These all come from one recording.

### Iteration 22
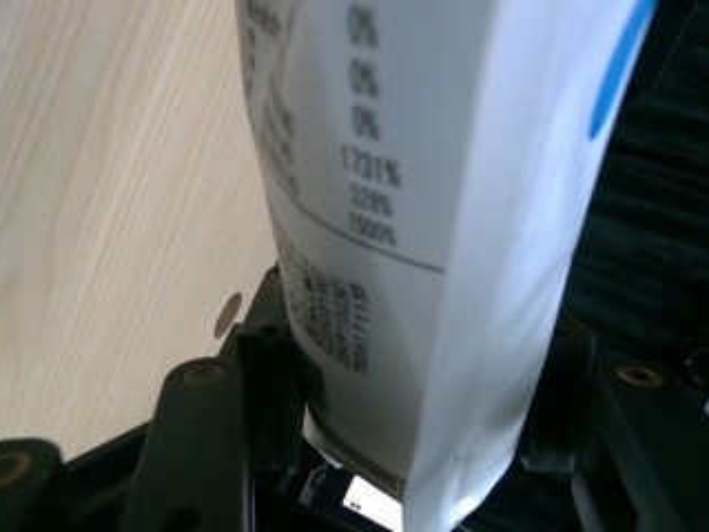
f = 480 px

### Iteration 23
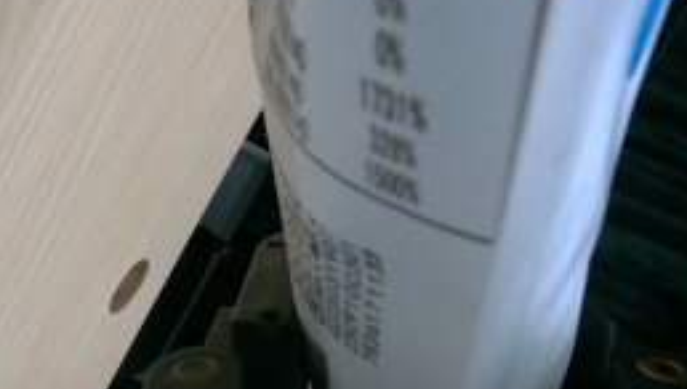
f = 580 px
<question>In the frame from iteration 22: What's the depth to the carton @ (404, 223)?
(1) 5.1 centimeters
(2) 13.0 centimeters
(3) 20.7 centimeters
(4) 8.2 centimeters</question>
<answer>(1) 5.1 centimeters</answer>

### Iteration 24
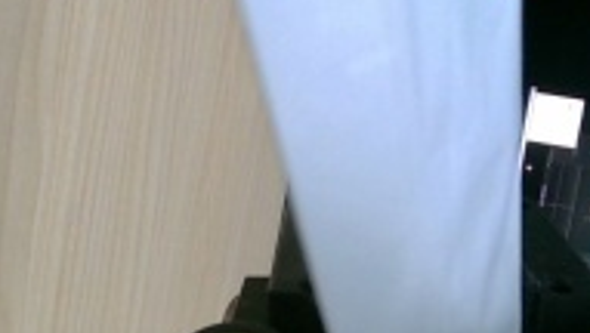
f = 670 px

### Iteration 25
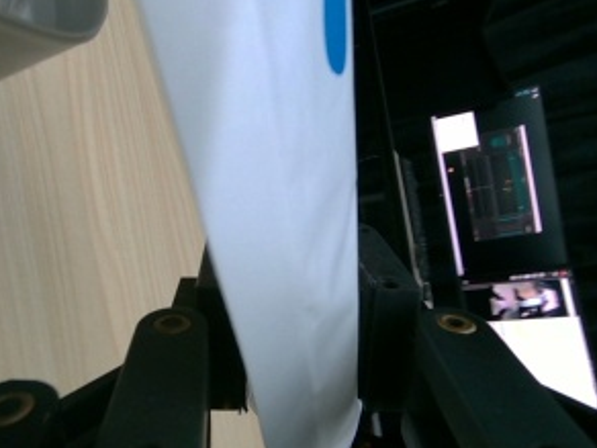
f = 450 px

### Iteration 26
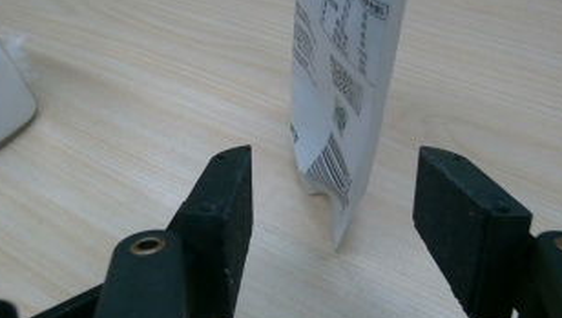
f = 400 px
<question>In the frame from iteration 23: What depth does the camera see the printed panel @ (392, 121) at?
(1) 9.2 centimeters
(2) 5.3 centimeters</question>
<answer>(2) 5.3 centimeters</answer>
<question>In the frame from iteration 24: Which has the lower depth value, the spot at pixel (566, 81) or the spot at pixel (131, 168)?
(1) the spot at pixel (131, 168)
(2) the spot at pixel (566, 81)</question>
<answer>(1) the spot at pixel (131, 168)</answer>
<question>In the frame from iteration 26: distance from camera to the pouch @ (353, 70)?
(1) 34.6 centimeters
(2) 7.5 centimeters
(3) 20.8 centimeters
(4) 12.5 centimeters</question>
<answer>(4) 12.5 centimeters</answer>
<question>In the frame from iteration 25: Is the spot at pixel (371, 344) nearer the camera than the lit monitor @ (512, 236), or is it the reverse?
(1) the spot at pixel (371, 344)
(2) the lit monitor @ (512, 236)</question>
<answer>(1) the spot at pixel (371, 344)</answer>
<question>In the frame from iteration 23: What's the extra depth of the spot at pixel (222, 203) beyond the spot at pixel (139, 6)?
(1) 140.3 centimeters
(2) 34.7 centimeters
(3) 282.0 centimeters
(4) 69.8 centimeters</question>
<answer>(1) 140.3 centimeters</answer>
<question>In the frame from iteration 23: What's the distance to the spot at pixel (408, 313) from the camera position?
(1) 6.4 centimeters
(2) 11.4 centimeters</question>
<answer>(1) 6.4 centimeters</answer>
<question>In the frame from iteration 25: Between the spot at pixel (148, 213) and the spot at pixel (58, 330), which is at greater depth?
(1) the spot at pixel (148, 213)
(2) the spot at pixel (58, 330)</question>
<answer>(1) the spot at pixel (148, 213)</answer>
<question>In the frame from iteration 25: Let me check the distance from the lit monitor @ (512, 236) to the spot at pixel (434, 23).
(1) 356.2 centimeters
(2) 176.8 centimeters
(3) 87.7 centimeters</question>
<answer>(3) 87.7 centimeters</answer>
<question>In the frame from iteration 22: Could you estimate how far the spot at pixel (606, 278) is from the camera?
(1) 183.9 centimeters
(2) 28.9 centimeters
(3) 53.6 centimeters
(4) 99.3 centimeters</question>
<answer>(1) 183.9 centimeters</answer>
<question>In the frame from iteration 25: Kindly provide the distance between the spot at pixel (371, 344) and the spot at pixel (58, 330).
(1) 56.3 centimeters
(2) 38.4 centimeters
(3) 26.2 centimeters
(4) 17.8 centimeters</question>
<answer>(4) 17.8 centimeters</answer>
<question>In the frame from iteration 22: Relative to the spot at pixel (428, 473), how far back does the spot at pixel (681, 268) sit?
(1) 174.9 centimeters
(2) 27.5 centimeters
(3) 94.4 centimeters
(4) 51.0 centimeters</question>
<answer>(1) 174.9 centimeters</answer>
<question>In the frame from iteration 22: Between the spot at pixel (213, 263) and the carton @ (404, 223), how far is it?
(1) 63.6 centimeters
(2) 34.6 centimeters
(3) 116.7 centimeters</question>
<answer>(2) 34.6 centimeters</answer>
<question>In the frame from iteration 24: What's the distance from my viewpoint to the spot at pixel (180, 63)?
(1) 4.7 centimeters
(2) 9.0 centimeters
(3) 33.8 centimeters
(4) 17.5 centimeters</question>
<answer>(3) 33.8 centimeters</answer>
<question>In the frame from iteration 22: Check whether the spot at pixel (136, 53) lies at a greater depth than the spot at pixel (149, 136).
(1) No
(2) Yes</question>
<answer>(1) No</answer>
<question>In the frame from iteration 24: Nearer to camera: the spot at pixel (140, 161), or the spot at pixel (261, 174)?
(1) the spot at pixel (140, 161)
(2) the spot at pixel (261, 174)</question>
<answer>(1) the spot at pixel (140, 161)</answer>
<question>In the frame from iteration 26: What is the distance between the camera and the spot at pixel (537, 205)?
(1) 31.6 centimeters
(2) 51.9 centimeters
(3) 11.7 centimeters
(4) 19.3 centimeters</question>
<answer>(4) 19.3 centimeters</answer>
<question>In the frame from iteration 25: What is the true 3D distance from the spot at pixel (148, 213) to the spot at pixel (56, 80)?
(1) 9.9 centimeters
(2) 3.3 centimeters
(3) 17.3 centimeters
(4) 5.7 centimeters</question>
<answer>(1) 9.9 centimeters</answer>
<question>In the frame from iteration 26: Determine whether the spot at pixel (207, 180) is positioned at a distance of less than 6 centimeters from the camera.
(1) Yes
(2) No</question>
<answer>(2) No</answer>
